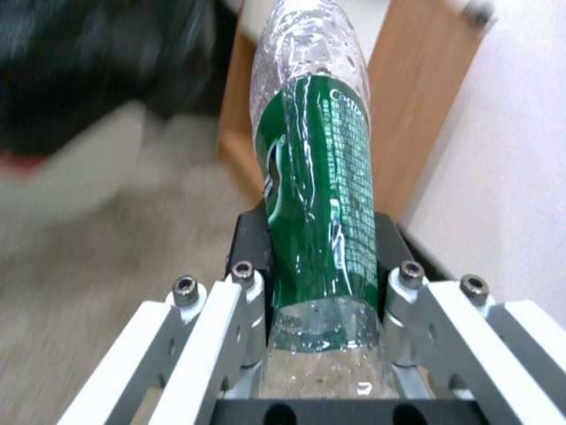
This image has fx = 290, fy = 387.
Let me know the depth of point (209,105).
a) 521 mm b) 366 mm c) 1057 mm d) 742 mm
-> c
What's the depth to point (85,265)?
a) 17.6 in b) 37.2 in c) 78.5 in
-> a
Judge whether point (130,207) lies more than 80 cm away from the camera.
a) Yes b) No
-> b
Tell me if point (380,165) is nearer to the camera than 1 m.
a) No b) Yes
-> b
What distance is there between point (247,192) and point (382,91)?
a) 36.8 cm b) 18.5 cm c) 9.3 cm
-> a
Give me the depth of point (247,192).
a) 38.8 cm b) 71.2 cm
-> b
